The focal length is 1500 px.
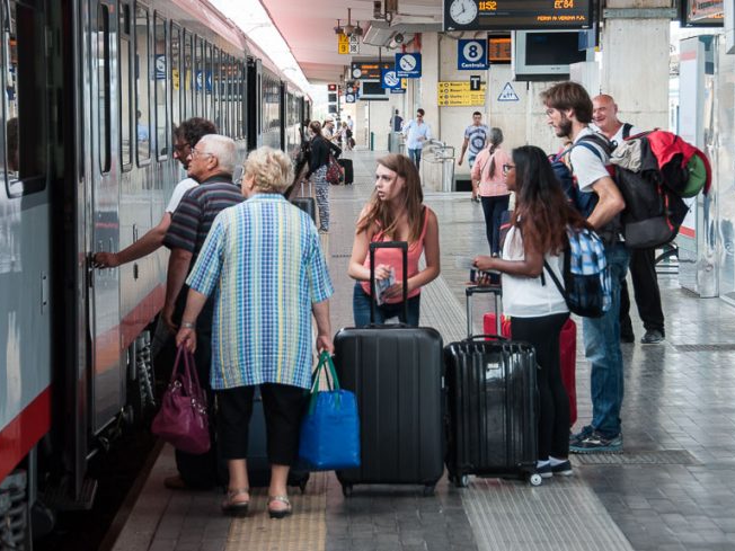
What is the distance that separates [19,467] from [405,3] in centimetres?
3011

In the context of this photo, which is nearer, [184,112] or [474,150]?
[184,112]

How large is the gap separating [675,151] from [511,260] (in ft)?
7.55

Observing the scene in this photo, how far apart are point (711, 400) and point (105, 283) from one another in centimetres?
442

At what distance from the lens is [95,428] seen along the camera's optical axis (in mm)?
7023

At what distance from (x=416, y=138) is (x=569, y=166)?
27417 mm

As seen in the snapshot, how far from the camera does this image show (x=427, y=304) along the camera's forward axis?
14585mm

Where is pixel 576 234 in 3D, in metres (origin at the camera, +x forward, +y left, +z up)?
(7.37, -1.03, 0.20)

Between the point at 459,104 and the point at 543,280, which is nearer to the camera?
the point at 543,280

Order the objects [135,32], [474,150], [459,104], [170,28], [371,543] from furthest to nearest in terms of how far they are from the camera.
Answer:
[459,104] → [474,150] → [170,28] → [135,32] → [371,543]

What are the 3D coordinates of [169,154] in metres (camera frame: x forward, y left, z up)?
(11.24, 1.49, 0.91)

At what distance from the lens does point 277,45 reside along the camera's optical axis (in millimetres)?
73116

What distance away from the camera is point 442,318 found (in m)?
13.5

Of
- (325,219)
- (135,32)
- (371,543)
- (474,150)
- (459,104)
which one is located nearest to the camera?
(371,543)

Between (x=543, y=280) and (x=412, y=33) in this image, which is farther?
(x=412, y=33)

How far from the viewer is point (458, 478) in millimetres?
7491

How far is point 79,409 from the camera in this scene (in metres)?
6.42

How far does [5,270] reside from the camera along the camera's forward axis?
17.1 ft

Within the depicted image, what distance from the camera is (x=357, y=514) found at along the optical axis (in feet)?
23.2

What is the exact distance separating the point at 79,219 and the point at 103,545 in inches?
64.2

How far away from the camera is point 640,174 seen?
907 cm

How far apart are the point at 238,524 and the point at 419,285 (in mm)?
1708

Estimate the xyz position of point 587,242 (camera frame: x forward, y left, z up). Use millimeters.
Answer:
(7366, -1081, 160)
